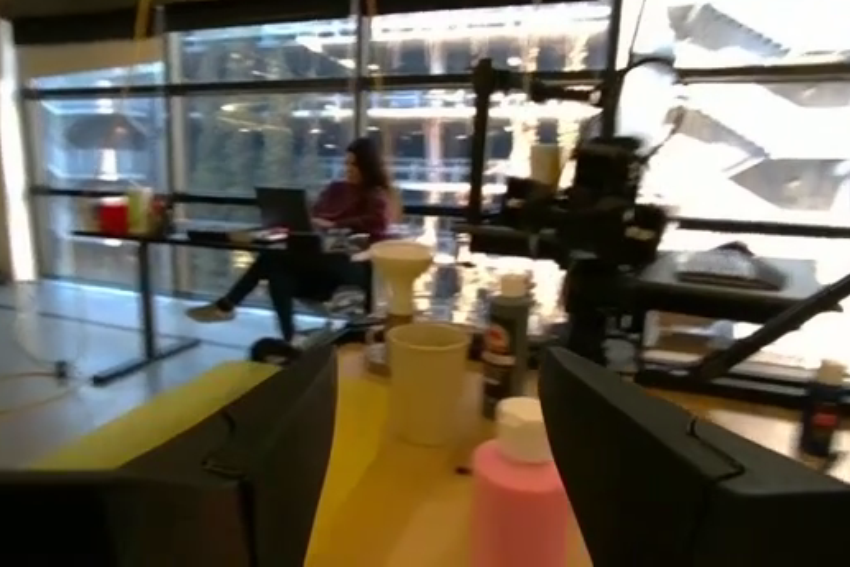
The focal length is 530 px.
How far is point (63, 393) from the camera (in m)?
2.622
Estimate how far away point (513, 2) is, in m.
3.249
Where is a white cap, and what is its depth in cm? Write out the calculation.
Pixel: (520, 416)
Edges: (513, 398), (527, 463)
Span in the image = sqrt((527 - 513)^2 + (463 - 398)^2) = 66 px
True span: about 3.0 cm
Depth = focal length * true span / span in the image = 530 * 3.0 / 66 = 24.1 cm
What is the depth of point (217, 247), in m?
2.355
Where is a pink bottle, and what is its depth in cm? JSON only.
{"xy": [520, 510], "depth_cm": 24.0}
